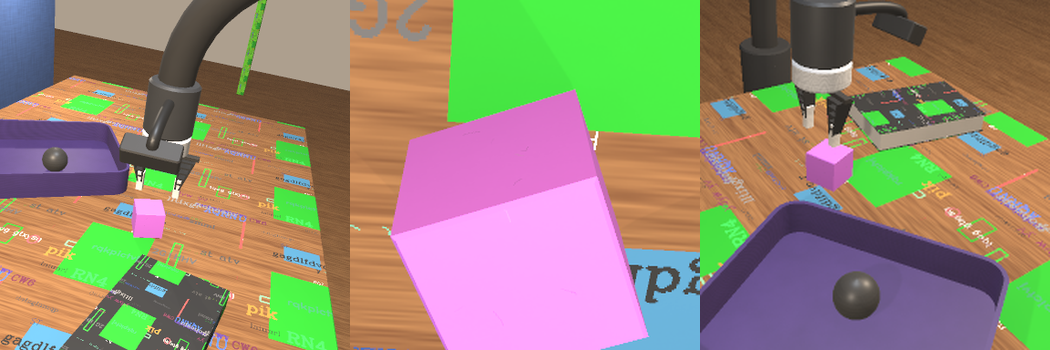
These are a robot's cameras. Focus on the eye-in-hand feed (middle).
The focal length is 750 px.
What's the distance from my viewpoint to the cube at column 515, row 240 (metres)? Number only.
0.145
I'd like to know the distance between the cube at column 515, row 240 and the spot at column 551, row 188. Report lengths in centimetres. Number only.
1.3
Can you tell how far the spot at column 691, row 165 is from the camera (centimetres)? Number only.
18.6
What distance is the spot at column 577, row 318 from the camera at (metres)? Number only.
0.155
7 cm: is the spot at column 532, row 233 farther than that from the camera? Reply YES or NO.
YES
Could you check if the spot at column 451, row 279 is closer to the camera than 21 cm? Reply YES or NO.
YES
